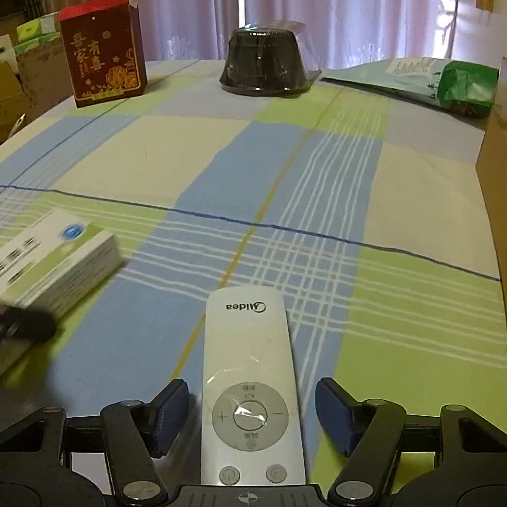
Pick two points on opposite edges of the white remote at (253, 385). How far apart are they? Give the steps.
Physical size ~ 3.7 cm
Endpoints: (203, 385), (296, 385)
Size in pixels = 296 - 203 = 93 px
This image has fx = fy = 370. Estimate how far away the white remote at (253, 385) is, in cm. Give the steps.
Distance = focal length * physical size / size in pixels = 370 * 3.7 / 93 = 14.7 cm
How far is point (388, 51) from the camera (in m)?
1.041
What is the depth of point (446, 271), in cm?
21.4
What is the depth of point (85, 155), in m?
0.342
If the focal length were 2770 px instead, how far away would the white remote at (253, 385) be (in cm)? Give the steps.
Distance = focal length * physical size / size in pixels = 2770 * 3.7 / 93 = 110.2 cm
